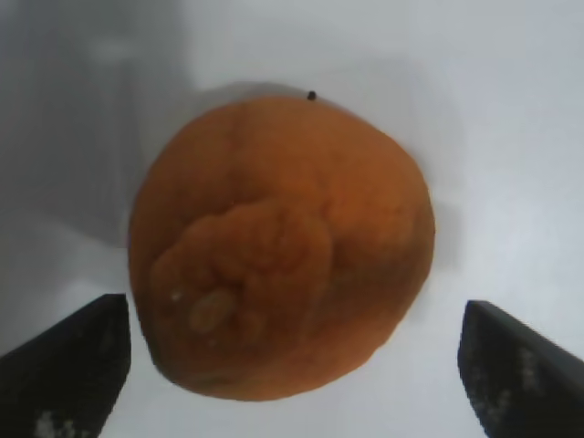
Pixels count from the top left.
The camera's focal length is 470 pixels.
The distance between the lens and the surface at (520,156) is 14 cm.
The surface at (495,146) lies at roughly 14 cm from the camera.
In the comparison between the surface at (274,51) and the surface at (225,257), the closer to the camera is the surface at (225,257).
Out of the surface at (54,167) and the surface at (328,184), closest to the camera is the surface at (328,184).
